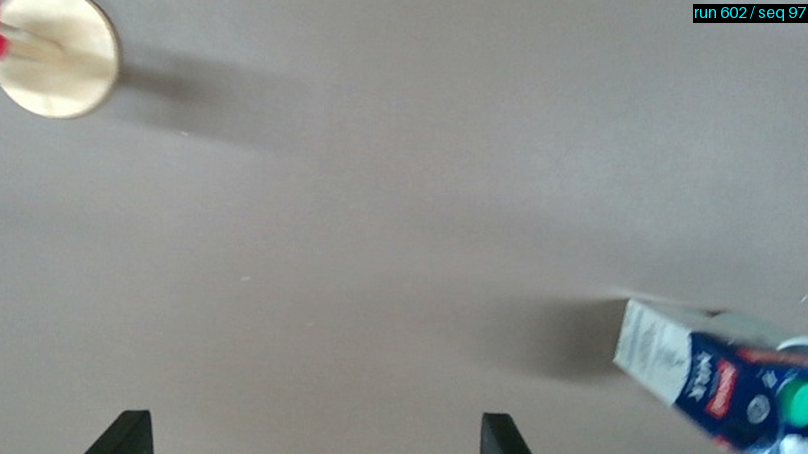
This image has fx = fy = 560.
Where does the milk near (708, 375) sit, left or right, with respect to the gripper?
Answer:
right
